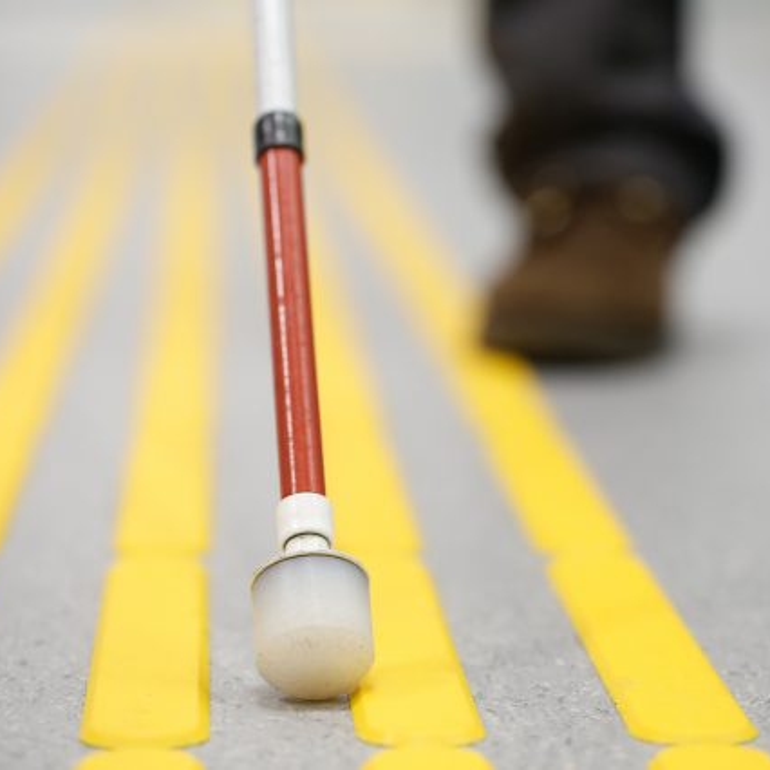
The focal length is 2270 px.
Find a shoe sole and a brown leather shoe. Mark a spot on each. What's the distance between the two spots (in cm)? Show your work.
Shoe sole: pixel (570, 340), depth: about 132.4 cm
Brown leather shoe: pixel (588, 275), depth: about 131.4 cm
Offset in the image plane: about 3.9 cm
Depth offset = 132.4 - 131.4 = 1.0 cm
Straight-line distance = sqrt(offset in the image plane^2 + depth offset^2) = sqrt(3.9^2 + 1.0^2) = 4.0 cm
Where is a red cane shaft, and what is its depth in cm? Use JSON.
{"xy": [291, 324], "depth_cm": 86.3}
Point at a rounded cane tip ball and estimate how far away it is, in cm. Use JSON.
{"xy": [313, 626], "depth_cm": 79.6}
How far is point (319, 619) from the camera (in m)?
0.795
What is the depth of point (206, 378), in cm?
129.3
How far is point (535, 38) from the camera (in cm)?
136.1
